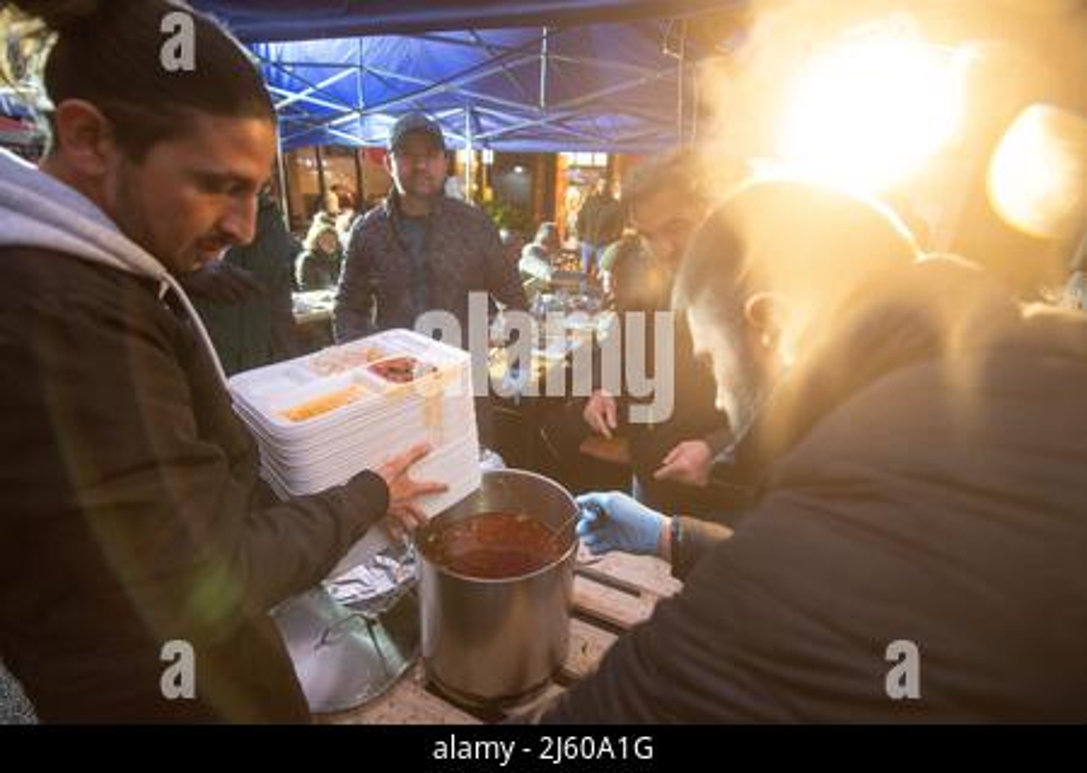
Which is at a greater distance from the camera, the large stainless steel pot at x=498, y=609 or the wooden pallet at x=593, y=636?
The wooden pallet is further.
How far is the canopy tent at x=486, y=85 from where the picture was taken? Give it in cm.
About 404.7 cm.
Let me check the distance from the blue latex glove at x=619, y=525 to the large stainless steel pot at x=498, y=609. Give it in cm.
Around 37.8 cm.
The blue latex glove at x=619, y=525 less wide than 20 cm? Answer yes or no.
yes
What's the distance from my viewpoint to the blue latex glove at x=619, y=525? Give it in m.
Around 1.145 m.
